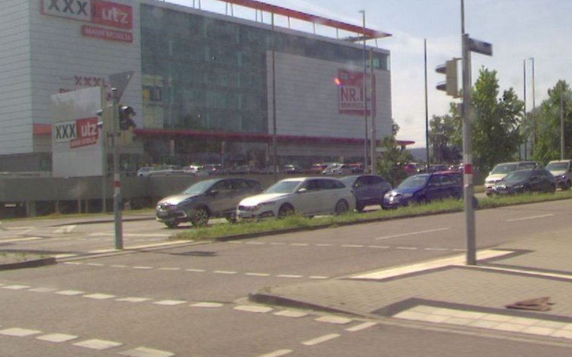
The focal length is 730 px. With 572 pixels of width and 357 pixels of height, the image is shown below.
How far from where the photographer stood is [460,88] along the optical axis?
11.4 meters

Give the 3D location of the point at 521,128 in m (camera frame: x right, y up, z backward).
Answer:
(20.46, 4.25, -61.12)

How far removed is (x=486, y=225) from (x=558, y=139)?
6020 centimetres

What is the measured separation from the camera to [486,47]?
11.7 metres

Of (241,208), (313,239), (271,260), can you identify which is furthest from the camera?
(241,208)

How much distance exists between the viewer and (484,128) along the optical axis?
64564mm

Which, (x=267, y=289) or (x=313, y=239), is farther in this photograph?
(x=313, y=239)

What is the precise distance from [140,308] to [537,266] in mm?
5979

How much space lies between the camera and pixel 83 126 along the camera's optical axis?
39175 mm

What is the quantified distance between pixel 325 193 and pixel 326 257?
11422 mm

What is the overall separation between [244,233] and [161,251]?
283 centimetres

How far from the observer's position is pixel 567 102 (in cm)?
7413

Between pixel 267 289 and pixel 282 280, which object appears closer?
pixel 267 289

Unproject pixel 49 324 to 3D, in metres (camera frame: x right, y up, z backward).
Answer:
(-2.43, -1.49, -8.25)

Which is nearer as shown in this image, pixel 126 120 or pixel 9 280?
pixel 9 280

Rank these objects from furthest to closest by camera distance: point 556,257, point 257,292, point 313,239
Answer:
point 313,239 > point 556,257 > point 257,292

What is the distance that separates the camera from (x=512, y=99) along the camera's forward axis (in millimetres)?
62291

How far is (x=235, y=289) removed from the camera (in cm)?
1037

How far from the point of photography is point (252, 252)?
15.0m

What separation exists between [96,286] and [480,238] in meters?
8.19

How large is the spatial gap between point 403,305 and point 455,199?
19986mm

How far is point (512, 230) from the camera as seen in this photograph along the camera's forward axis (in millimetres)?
17348

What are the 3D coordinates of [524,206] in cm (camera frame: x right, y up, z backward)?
(940, -107, -2773)
